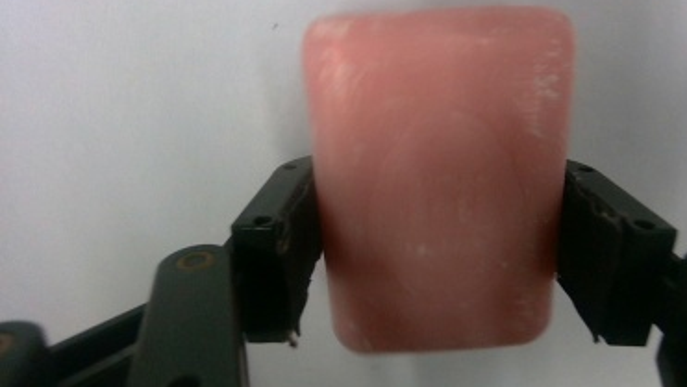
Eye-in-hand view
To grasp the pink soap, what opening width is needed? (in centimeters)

4.8

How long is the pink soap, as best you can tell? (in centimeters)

6.9

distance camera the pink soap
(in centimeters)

7.4

